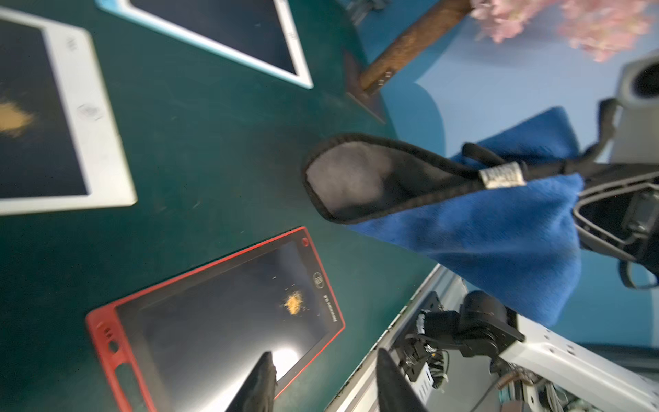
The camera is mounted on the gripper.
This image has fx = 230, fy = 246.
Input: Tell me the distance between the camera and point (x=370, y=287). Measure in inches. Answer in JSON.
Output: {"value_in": 14.7}
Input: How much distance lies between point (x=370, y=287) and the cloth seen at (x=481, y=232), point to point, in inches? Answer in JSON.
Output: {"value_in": 9.1}
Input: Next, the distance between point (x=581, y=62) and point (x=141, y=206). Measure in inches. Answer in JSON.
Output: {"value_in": 28.8}
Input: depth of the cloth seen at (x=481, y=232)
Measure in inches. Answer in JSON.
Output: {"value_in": 6.5}
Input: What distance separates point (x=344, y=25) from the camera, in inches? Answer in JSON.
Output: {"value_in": 22.7}
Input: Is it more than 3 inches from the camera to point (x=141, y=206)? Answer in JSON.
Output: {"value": true}
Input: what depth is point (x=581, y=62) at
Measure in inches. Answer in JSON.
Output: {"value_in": 17.0}
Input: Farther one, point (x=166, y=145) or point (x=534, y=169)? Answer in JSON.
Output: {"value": "point (x=166, y=145)"}
